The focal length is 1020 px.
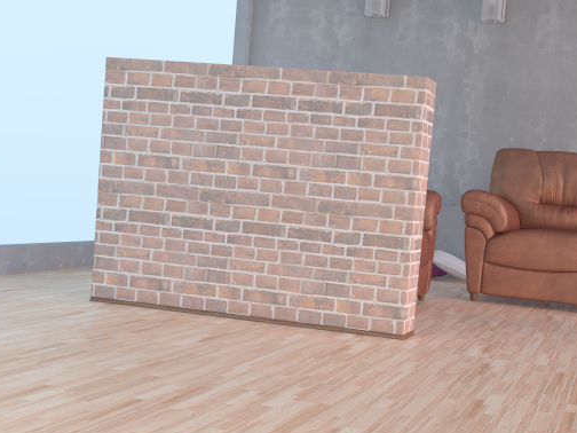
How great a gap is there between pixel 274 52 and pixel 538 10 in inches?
81.5

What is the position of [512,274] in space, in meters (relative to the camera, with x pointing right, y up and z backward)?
(1.30, -0.33, -5.81)

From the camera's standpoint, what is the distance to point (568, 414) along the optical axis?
283 centimetres

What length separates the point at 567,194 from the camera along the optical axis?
639 centimetres

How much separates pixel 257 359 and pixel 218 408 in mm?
778

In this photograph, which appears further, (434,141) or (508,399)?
(434,141)

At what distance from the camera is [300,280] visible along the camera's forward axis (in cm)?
422

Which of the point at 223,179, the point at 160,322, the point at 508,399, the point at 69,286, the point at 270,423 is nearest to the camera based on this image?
the point at 270,423

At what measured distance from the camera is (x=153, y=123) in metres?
4.43

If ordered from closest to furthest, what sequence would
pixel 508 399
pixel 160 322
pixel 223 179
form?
pixel 508 399
pixel 160 322
pixel 223 179

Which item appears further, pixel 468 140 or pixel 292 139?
pixel 468 140

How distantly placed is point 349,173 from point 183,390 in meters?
1.60

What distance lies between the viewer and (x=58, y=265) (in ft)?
19.1

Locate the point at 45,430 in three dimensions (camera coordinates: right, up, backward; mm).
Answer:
(-533, -470, -2254)

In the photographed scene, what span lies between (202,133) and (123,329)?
0.99 meters

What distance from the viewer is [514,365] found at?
363 cm

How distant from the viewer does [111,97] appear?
4.50m

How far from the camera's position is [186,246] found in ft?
14.4

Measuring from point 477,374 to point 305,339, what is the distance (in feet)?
2.48

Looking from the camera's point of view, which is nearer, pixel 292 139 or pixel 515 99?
pixel 292 139

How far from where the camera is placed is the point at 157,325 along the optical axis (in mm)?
3938

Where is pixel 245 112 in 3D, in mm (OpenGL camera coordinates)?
(-175, 428, -4299)

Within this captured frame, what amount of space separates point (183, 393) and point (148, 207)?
1807mm
